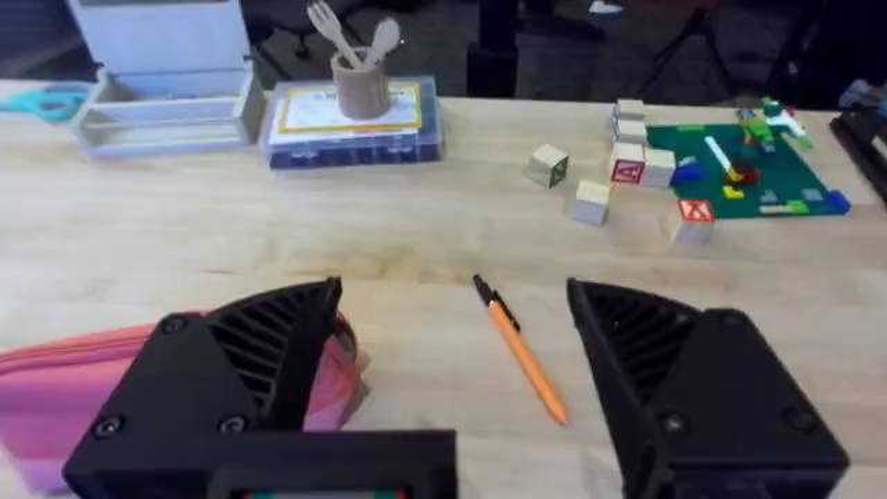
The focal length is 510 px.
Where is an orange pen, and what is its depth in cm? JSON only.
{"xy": [521, 345], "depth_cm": 40.1}
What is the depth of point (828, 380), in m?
0.391
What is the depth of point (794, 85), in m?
2.262
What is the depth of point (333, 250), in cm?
48.3
